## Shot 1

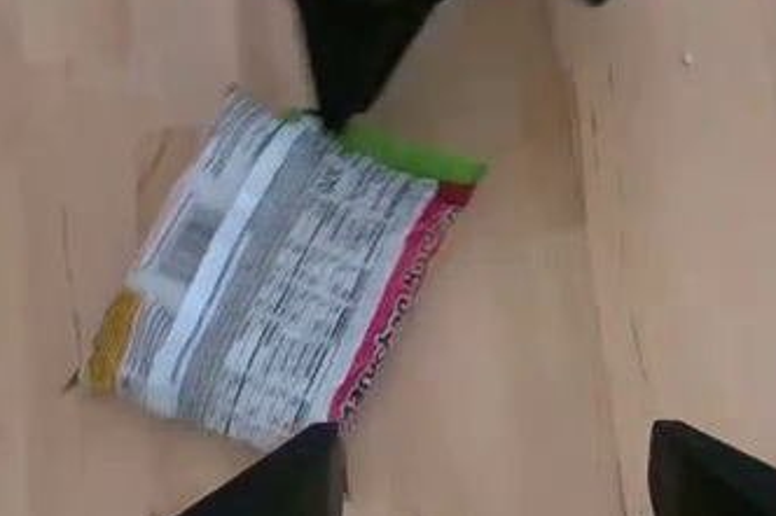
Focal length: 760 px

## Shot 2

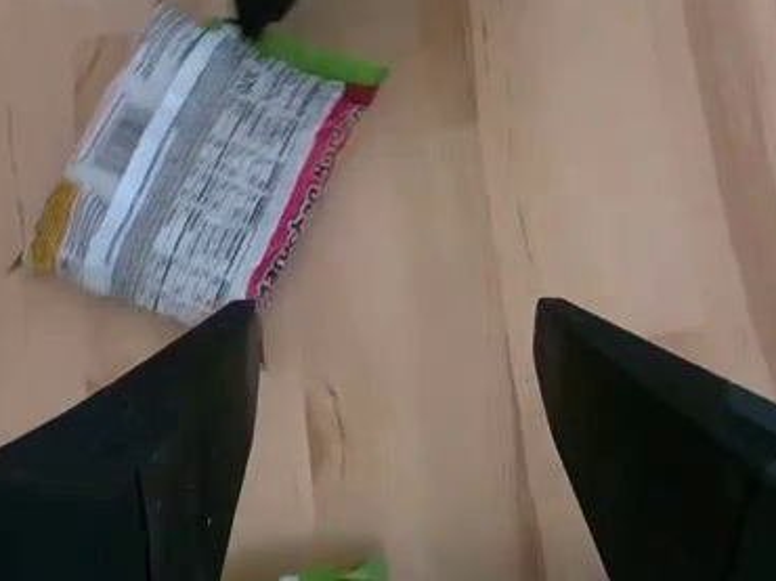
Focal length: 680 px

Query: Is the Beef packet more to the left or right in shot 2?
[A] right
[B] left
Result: [B]
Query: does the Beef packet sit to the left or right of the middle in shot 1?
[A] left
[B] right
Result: [A]
